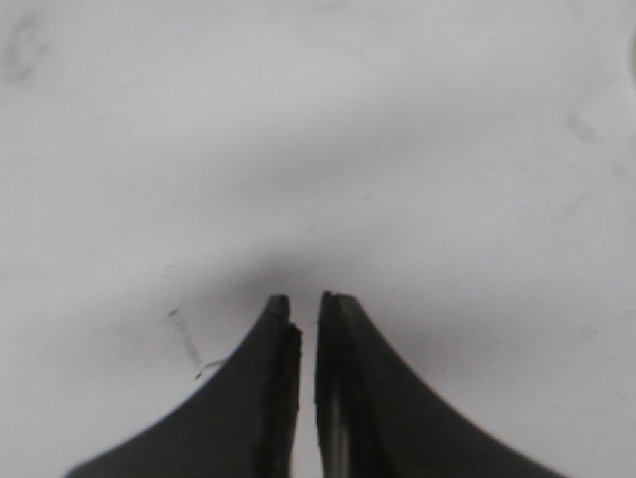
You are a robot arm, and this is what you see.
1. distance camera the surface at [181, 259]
approximately 9.1 inches
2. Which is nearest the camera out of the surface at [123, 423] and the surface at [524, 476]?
the surface at [524, 476]
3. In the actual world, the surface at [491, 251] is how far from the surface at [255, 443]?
approximately 7.4 inches
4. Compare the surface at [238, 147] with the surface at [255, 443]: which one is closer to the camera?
the surface at [255, 443]
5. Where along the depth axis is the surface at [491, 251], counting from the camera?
approximately 9.2 inches
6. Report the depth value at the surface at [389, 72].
approximately 9.0 inches
